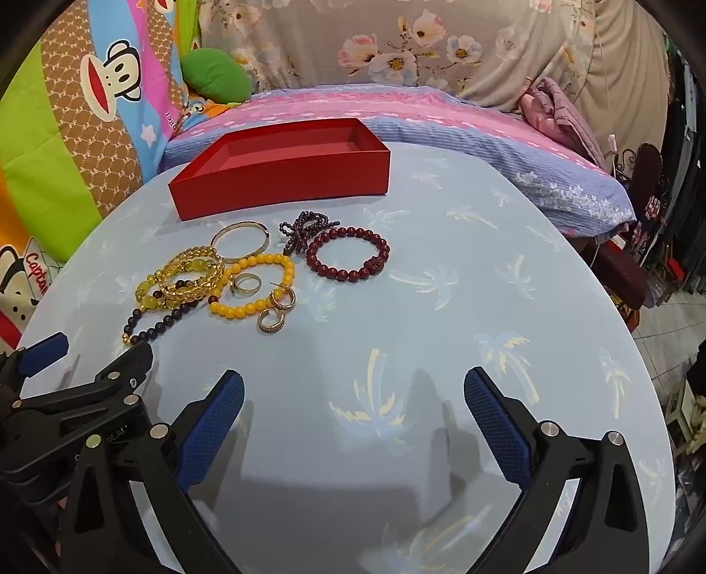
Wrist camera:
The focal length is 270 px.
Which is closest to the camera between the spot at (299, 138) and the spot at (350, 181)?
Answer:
the spot at (350, 181)
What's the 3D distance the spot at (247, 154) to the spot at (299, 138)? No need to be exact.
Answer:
about 4 in
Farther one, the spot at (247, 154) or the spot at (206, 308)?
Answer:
the spot at (247, 154)
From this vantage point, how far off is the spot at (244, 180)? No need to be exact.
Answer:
about 9 in
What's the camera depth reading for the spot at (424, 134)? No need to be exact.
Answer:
about 18 in
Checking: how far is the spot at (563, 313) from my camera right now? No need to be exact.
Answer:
about 7 in
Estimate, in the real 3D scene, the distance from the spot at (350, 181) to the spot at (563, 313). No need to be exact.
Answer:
about 9 in
